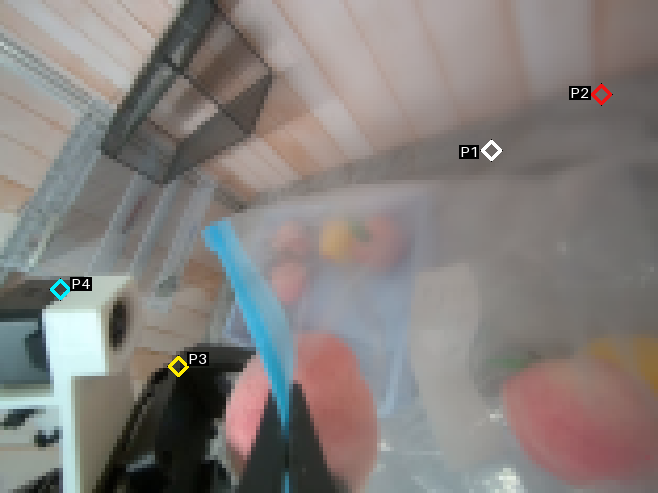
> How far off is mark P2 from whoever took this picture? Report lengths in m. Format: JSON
{"value_m": 0.381}
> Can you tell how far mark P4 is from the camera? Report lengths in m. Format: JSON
{"value_m": 0.090}
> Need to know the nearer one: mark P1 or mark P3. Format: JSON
{"value": "mark P3"}
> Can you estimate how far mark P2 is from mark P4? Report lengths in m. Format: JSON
{"value_m": 0.543}
